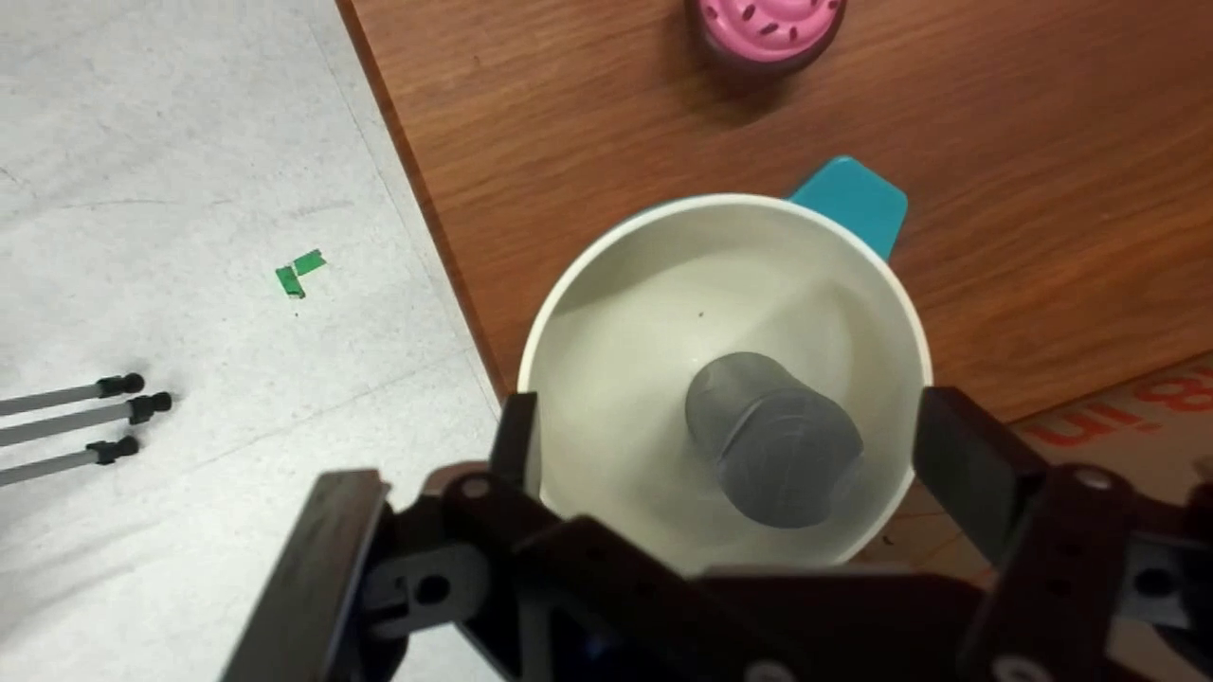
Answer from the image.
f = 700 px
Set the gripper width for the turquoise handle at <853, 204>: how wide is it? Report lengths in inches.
about 0.7 in
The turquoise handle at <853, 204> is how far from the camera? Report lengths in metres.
about 0.200 m
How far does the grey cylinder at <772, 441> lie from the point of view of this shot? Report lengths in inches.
about 7.9 in
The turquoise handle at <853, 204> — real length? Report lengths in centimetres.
about 3.0 cm
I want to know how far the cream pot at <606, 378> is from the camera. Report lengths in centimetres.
about 25.6 cm
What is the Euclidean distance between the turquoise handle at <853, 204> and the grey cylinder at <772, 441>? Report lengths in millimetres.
about 72 mm
